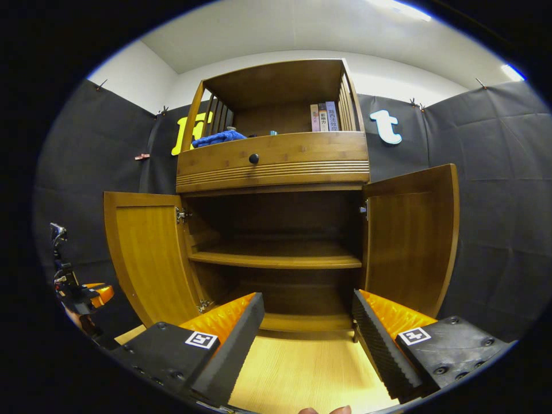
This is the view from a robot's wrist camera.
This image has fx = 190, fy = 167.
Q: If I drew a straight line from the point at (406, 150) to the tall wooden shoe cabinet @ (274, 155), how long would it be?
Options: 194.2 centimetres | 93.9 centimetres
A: 93.9 centimetres
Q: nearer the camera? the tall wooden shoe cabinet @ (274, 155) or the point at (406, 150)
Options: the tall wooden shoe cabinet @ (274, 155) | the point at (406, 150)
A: the tall wooden shoe cabinet @ (274, 155)
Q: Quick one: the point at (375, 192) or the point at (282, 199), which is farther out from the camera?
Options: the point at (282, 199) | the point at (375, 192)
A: the point at (282, 199)
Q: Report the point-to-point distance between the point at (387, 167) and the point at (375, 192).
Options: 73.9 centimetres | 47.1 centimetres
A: 73.9 centimetres
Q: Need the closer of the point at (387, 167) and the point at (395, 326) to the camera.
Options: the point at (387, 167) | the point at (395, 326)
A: the point at (395, 326)
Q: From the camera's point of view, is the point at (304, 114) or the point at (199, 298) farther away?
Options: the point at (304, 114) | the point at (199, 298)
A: the point at (304, 114)
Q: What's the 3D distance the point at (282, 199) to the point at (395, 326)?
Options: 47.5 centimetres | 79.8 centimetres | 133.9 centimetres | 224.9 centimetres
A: 79.8 centimetres
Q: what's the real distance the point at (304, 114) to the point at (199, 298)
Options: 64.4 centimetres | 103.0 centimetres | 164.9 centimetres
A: 103.0 centimetres
